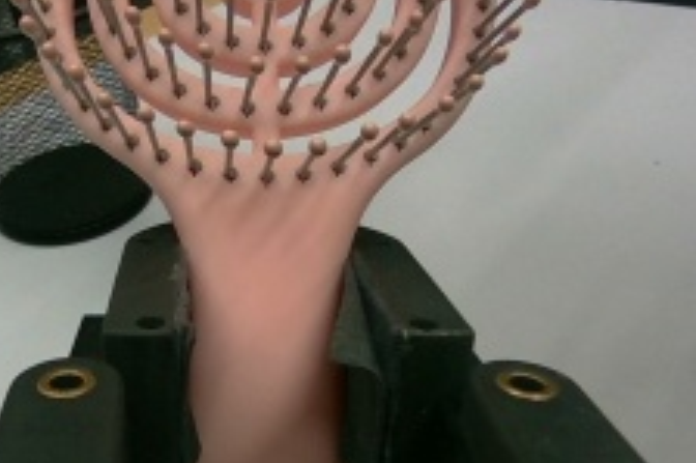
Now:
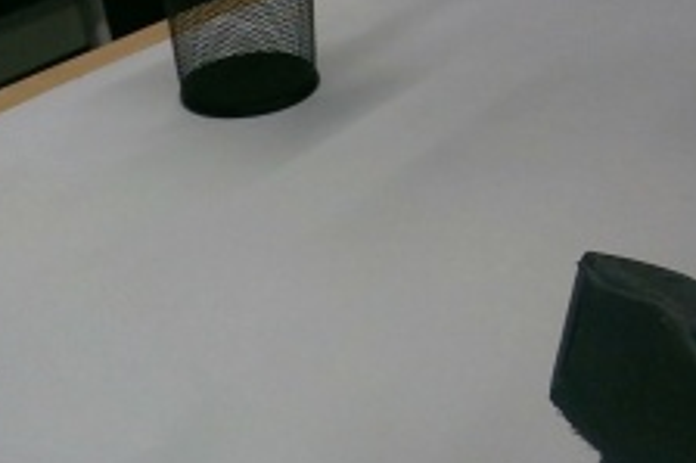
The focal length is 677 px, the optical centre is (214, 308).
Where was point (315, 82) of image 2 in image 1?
[144, 197]
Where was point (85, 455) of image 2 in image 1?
out of view
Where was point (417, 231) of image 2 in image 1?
hidden
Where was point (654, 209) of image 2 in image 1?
hidden
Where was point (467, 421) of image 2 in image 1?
out of view
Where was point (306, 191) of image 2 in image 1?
hidden
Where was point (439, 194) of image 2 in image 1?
hidden
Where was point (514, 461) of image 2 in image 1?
out of view
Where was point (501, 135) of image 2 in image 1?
hidden
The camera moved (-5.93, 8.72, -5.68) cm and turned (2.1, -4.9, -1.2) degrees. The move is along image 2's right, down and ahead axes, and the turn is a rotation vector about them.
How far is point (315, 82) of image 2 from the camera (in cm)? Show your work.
In image 1: (144, 197)
Lens distortion: small
Without the rotation = (144, 197) rotated by (-2.1, 4.9, 1.2) degrees = (204, 222)
Disparity in y = 222 - 82 = 140 px
Pixels from centre = 222 - 308 = -86 px
Depth = (focal length * move down - pixels from centre * move ahead) / disparity = (677 * 8.72 - (-86) * (-5.68)) / 140 = (5903.44 - 488.48) / 140 = 5414.96 / 140 = 38.7 cm
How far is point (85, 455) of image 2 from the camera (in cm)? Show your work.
In image 1: out of view, so can't triangulate
Depth by eye ~ 20.6 cm
